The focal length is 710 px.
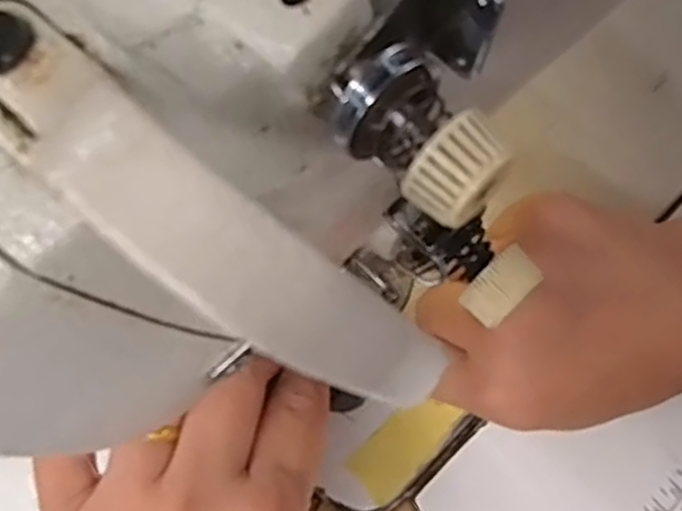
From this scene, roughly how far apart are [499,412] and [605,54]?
174 millimetres

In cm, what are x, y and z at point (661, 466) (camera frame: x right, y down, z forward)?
(12.9, 8.6, 27.0)

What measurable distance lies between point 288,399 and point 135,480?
50 mm

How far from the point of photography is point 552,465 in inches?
11.03

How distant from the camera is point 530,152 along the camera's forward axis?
0.963 ft

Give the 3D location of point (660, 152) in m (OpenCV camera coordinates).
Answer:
(0.138, -0.045, 0.285)

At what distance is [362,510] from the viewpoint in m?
0.295

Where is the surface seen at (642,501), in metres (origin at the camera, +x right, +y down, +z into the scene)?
(0.121, 0.099, 0.270)

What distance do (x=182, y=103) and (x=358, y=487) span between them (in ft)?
0.766

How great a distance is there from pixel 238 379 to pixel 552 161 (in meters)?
0.152

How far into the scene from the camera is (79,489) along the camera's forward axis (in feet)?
0.793

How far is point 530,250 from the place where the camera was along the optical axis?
21.7 cm

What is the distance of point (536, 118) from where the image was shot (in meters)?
0.297

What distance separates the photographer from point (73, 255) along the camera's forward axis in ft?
0.333

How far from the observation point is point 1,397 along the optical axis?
0.109 metres

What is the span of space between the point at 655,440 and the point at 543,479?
0.048m

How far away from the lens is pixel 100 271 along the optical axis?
0.106 m
